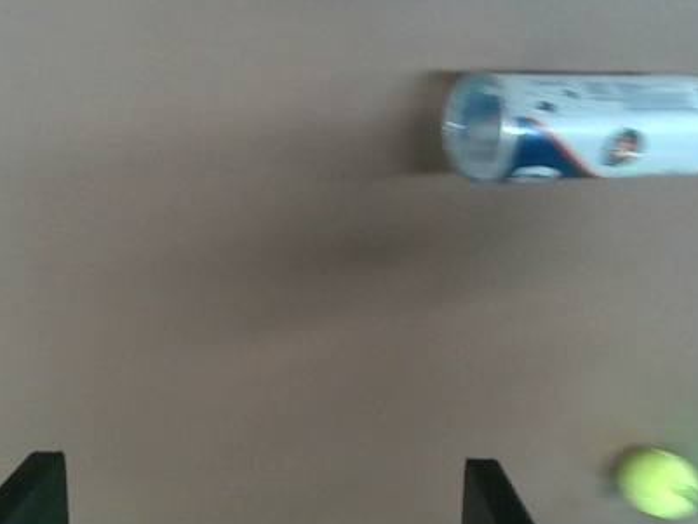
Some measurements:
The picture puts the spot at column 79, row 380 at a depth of forty-eight centimetres.
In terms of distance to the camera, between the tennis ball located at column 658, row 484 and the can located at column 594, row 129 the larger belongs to the tennis ball.
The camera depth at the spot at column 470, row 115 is forty-six centimetres.
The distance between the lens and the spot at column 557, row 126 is forty-four centimetres.
